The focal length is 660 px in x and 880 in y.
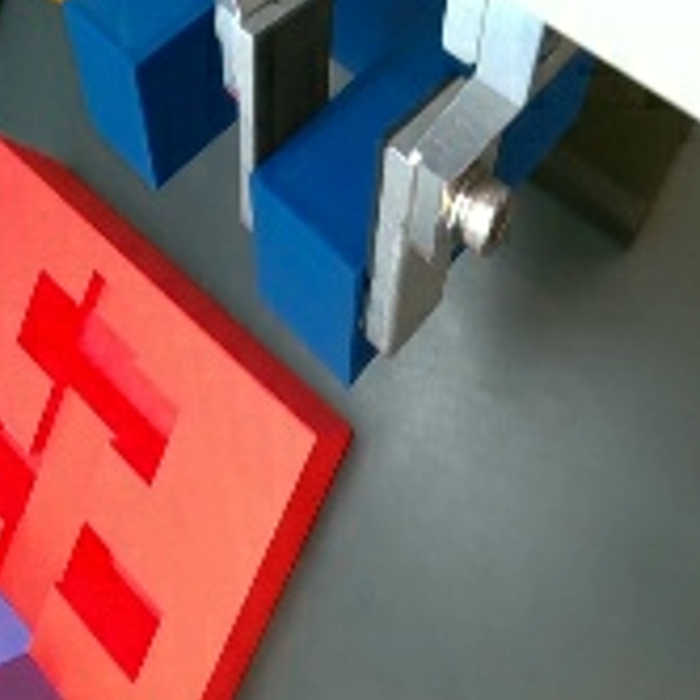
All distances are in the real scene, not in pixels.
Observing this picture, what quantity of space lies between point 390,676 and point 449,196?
0.252 meters

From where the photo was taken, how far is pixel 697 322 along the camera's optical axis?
288 mm

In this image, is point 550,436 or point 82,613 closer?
point 550,436

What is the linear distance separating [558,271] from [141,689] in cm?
24.7

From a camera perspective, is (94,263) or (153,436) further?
(153,436)

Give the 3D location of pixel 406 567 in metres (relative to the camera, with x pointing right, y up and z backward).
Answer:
(0.027, -0.080, -0.324)

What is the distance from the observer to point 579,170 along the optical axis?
256 millimetres

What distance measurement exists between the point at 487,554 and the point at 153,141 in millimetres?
211

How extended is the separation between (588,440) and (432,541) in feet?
0.260

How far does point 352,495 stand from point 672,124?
18.5 centimetres

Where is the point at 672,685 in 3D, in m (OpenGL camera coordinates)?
(0.136, -0.107, -0.285)

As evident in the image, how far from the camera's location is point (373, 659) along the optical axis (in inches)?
12.91

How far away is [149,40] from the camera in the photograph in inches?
6.73

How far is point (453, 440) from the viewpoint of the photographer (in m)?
0.319

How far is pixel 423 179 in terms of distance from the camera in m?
0.117

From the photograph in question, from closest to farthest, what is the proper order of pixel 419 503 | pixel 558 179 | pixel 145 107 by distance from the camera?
pixel 145 107 → pixel 558 179 → pixel 419 503

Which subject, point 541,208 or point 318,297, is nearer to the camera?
point 318,297

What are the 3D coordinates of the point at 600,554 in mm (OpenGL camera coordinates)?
(110, -68, -297)

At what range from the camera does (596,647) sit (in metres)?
0.296

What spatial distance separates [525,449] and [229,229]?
6.95 inches

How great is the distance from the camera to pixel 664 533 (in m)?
0.289

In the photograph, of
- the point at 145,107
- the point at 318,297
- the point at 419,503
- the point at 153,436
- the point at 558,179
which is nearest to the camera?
the point at 318,297

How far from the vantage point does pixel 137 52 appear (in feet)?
0.552
